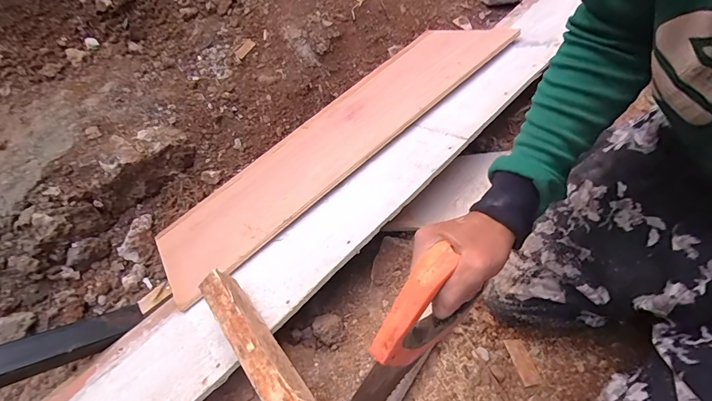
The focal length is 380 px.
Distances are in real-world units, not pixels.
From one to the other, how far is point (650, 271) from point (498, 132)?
49.1 cm

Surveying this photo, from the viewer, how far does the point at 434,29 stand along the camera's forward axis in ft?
3.71

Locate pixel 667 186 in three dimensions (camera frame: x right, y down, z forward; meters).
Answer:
(0.347, -0.016, 0.428)

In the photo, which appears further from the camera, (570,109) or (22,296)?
(22,296)

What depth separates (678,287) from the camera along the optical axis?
376 millimetres

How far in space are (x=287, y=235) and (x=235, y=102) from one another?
461mm

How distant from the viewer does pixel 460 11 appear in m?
1.20

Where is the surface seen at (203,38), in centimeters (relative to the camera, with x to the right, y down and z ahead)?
(-42.3, -44.9, 106.3)

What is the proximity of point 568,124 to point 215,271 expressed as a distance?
528 mm

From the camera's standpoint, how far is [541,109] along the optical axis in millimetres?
378

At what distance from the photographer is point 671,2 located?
0.847ft

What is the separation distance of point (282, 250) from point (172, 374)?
0.847ft

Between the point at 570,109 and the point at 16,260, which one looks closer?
the point at 570,109

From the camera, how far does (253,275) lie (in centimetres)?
68.5

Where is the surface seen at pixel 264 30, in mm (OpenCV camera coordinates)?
(-253, -470, 1063)

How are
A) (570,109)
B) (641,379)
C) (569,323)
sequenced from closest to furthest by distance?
(570,109), (641,379), (569,323)

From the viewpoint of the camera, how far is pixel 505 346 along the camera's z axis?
0.58m

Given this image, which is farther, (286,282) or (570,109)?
(286,282)

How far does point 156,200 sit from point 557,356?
0.90 meters

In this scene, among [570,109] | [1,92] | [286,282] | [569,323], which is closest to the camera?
[570,109]

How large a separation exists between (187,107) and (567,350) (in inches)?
37.97

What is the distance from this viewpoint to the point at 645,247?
449 millimetres

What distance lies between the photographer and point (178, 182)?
0.95 metres
